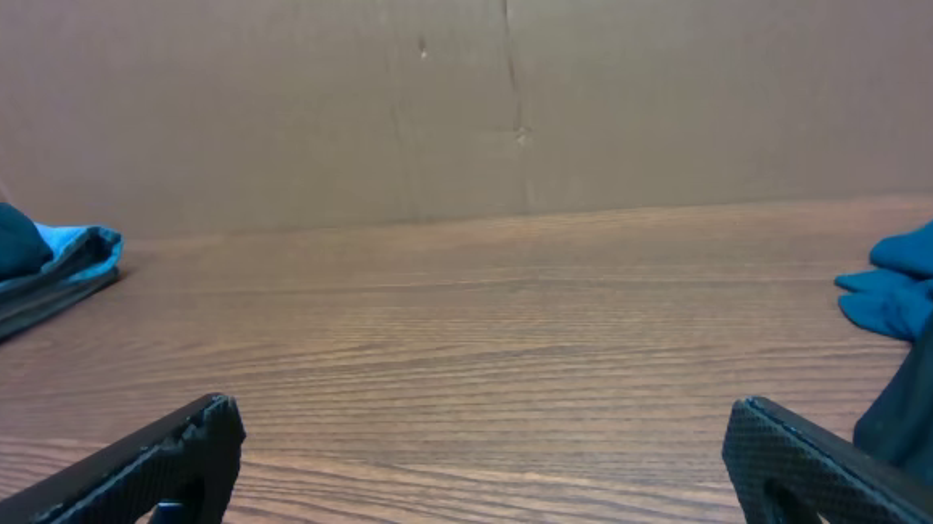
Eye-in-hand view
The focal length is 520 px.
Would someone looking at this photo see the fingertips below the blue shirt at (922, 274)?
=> yes
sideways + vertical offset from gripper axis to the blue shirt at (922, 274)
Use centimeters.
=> 33.2 to the right; 12.0 down
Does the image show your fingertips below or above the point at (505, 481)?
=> above
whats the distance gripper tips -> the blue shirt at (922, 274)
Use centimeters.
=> 44.7
